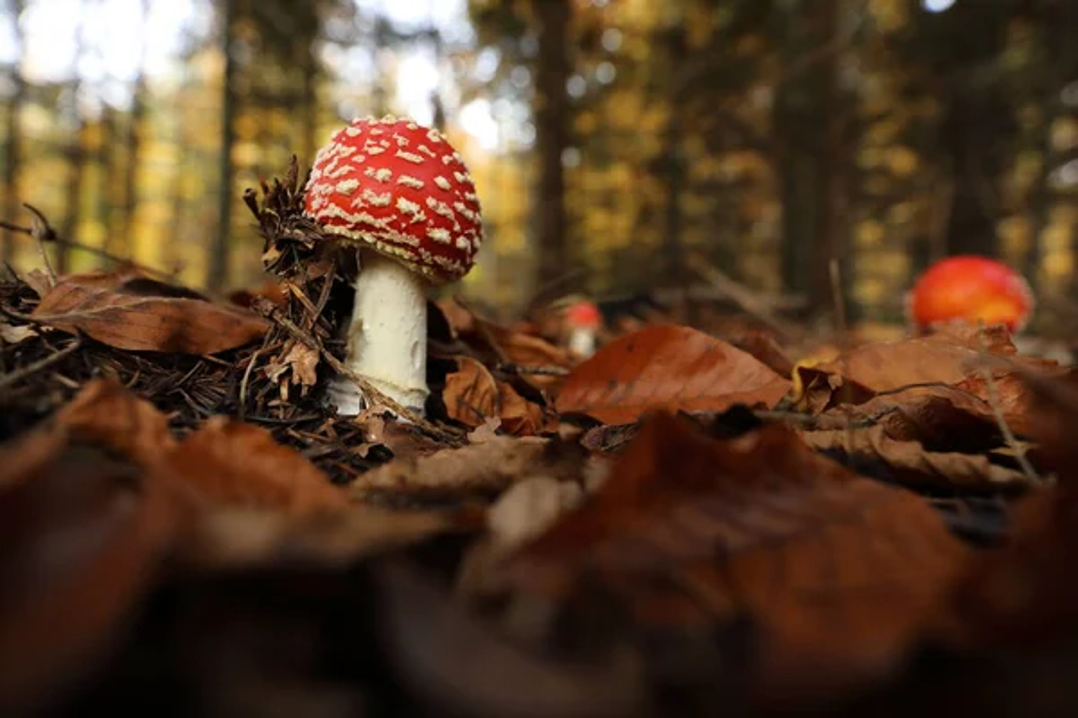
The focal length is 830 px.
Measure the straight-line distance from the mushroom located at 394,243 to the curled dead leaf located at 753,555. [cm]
17.0 cm

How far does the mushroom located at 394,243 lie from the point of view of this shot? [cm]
27.5 cm

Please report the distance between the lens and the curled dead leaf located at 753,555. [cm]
14.9 cm

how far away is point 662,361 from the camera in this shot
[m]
0.273 m

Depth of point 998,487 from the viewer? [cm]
19.5 cm

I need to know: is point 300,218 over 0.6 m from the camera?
no

